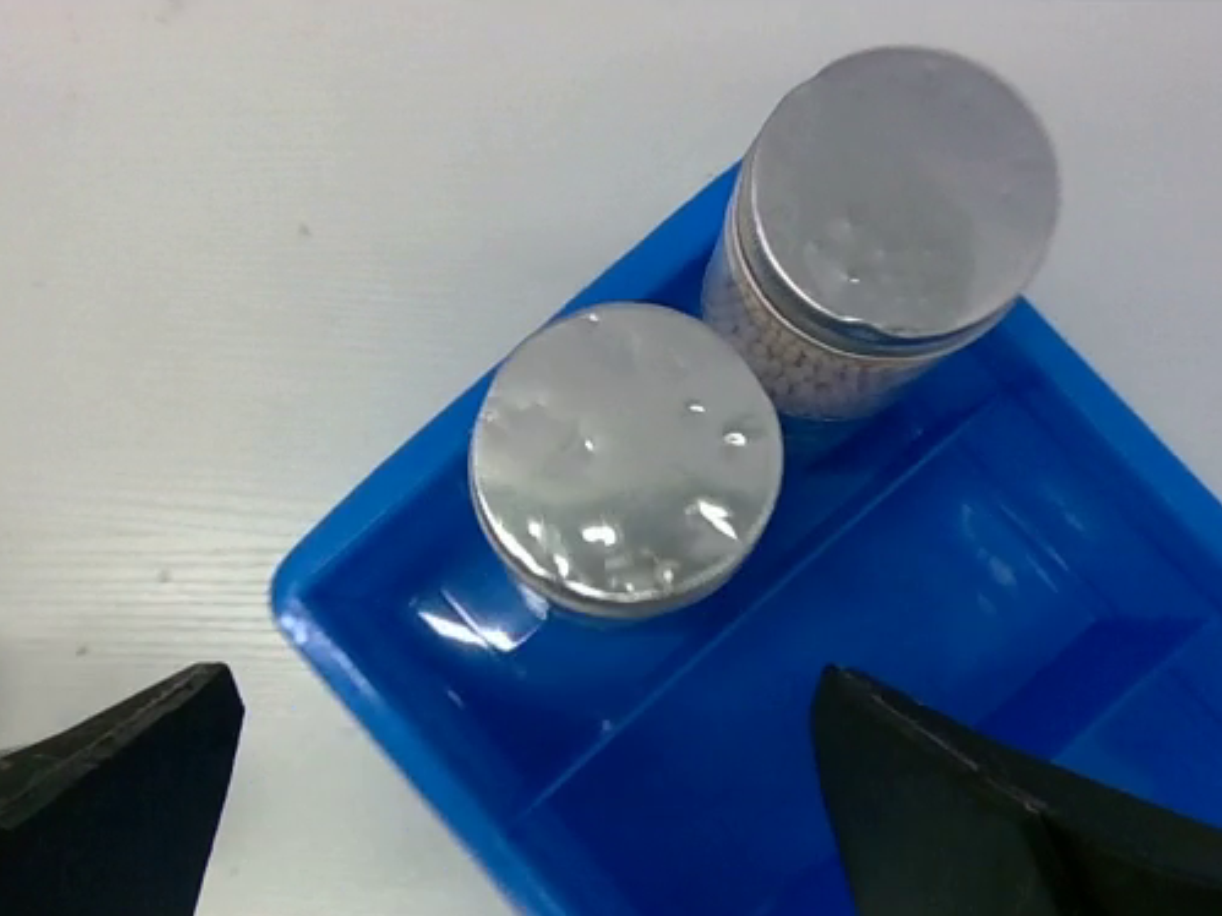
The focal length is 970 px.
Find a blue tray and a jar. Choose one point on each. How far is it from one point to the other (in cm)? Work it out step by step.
Blue tray: at (1002, 552), depth ≈ 31.4 cm
Jar: at (628, 437), depth ≈ 17.6 cm
Offset in the image plane ≈ 14.0 cm
Depth offset = 31.4 - 17.6 = 13.8 cm
Distance = √(offset in the image plane² + depth offset²) = √(14.0² + 13.8²) = 19.7 cm
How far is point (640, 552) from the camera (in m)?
0.17
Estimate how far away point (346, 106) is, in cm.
34.5
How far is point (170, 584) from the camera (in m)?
0.33
